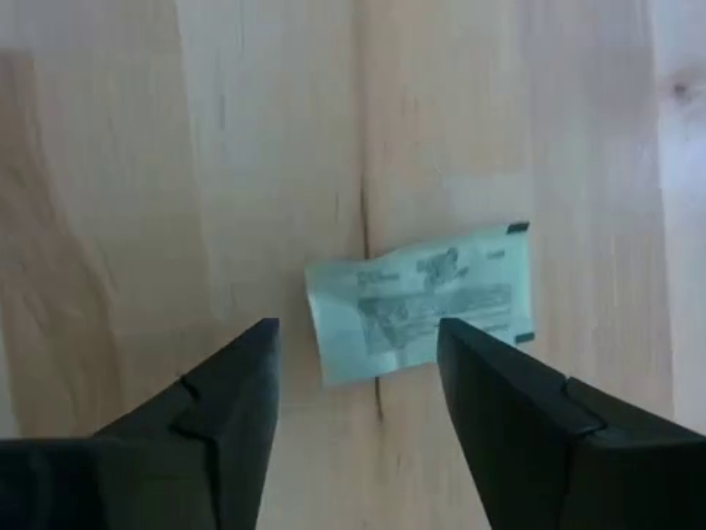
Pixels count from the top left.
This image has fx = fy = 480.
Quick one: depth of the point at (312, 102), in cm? about 11.6 cm
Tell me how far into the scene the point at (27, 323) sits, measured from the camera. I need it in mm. about 99 mm
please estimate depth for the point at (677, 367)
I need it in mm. about 150 mm
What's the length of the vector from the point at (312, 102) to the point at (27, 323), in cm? about 8.2 cm
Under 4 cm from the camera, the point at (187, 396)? no
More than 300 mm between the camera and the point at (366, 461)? no
